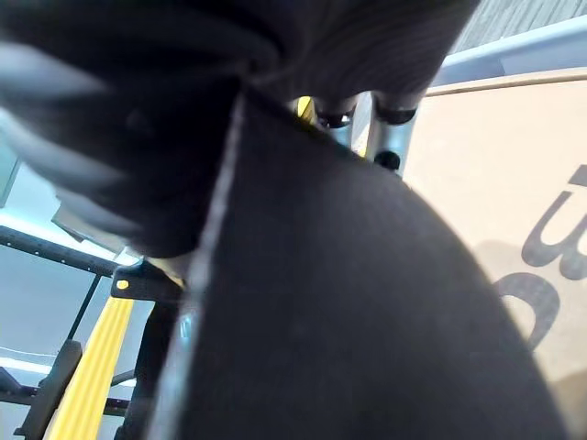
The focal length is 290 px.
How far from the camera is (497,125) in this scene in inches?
9.85

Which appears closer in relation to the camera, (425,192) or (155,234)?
(155,234)

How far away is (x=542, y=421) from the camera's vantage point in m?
0.073

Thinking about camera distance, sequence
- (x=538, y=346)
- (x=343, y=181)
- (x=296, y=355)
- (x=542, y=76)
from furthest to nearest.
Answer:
(x=542, y=76)
(x=538, y=346)
(x=343, y=181)
(x=296, y=355)

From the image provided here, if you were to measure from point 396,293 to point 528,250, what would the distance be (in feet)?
0.625

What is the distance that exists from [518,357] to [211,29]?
0.355 feet

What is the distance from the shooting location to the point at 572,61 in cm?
29.5

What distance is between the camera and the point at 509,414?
6.8 cm

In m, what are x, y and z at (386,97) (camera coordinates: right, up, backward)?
(0.032, 0.042, -0.088)

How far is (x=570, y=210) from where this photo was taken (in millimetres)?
182

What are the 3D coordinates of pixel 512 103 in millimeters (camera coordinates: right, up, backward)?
(200, 113, -246)

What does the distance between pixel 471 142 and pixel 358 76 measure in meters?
0.250

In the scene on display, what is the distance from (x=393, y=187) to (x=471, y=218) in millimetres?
193

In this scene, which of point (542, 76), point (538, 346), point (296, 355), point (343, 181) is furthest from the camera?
point (542, 76)

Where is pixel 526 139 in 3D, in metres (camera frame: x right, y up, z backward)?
(0.192, 0.074, -0.224)

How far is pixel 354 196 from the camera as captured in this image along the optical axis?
7.2 centimetres

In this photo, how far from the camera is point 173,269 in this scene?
10.0 centimetres

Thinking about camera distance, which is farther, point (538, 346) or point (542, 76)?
point (542, 76)

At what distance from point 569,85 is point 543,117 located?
1.08 inches

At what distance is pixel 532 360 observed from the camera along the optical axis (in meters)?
0.084

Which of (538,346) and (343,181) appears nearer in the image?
(343,181)

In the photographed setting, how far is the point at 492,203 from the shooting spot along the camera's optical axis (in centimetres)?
22.5
